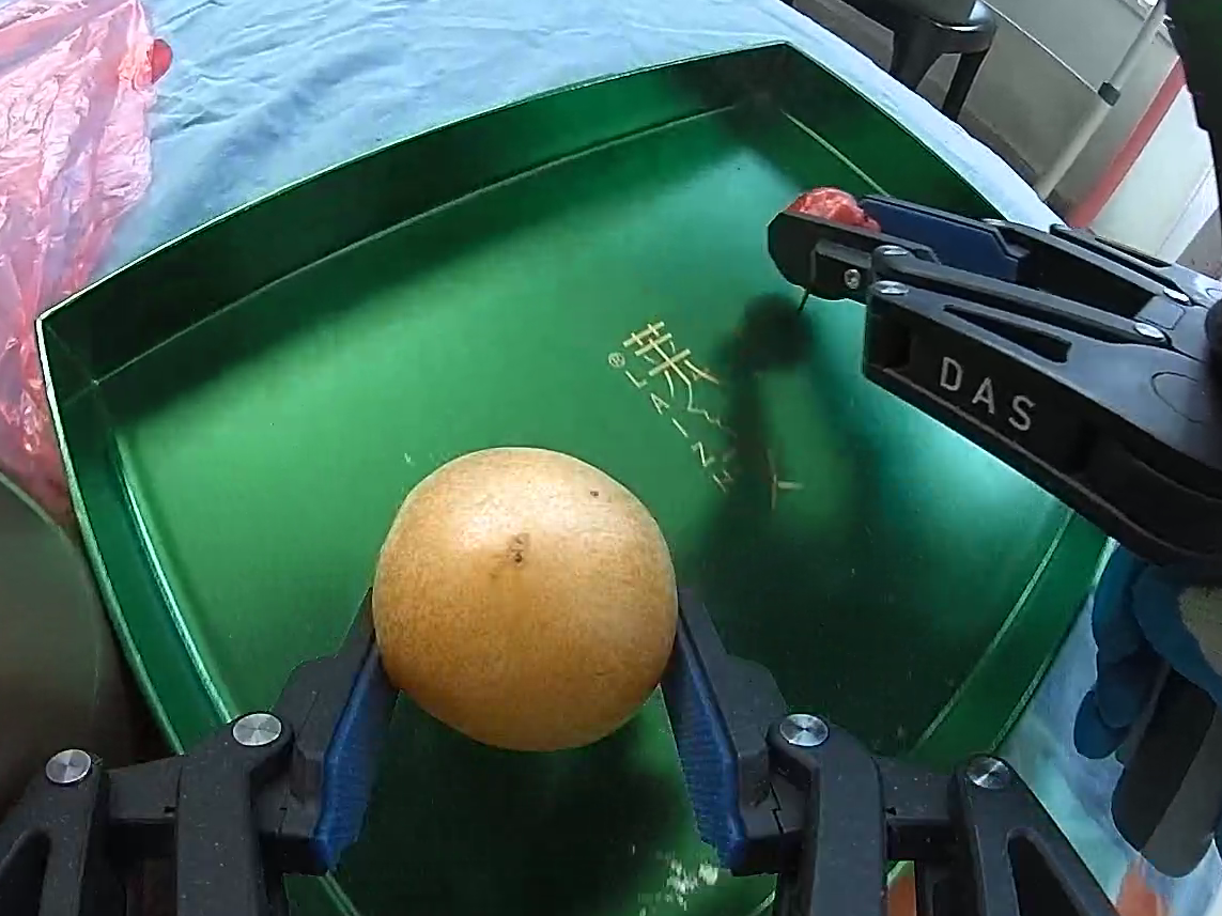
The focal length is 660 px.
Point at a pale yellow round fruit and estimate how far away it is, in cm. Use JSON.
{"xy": [524, 584], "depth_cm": 8.9}
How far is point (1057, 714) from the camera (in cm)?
14.8
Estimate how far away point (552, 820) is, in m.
0.131
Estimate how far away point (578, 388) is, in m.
0.186
